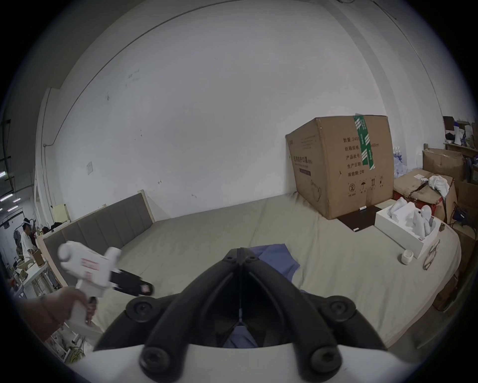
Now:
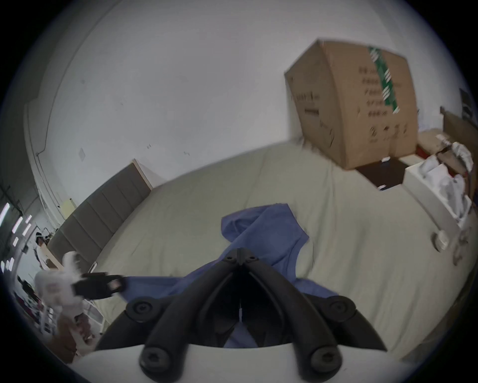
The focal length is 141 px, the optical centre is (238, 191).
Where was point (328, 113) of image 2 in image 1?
[317, 175]
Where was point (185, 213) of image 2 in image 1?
[195, 247]
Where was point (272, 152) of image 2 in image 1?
[270, 204]
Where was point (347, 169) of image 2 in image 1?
[330, 219]
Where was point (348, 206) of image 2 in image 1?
[329, 244]
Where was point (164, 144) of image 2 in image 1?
[174, 183]
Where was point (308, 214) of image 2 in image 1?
[299, 251]
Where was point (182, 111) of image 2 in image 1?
[196, 157]
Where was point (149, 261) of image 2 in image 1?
[161, 283]
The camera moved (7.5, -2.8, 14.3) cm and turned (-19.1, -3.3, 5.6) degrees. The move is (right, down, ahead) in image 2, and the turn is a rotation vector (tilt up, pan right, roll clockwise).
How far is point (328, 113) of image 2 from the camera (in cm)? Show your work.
In image 1: (317, 175)
Lens distortion: too large to triangulate
Depth: about 42.4 cm
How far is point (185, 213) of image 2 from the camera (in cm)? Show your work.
In image 1: (195, 247)
Lens distortion: too large to triangulate
Depth: about 60.4 cm
